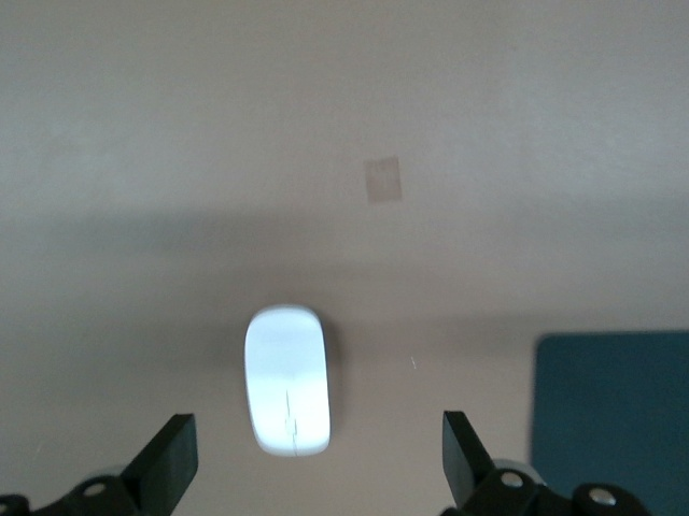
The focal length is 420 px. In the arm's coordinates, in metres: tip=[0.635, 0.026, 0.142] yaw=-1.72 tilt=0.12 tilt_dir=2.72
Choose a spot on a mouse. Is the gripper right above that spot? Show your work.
Mouse: at (285, 370)
Where the gripper would land: (340, 307)
Gap right in the image ~ -0.040 m
Gap up in the image ~ -0.041 m
Image right, in the arm's axes = (cos(yaw), sin(yaw)) = (cos(-1.72), sin(-1.72)) = (-0.149, -0.989)
Image up, in the arm's axes = (-sin(yaw), cos(yaw)) = (0.989, -0.149)
Move = gap right * image right + gap up * image up = -0.040 * (-0.149, -0.989) + (-0.041) * (0.989, -0.149) = (-0.035, 0.046) m
New position = tip + move = (0.635, 0.026) + (-0.035, 0.046) = (0.600, 0.072) m
Distance to move = sqrt((-0.035)**2 + 0.046**2) = 0.058 m
Lined up (within 0.02 m)? 0.058 >= 0.02, so no
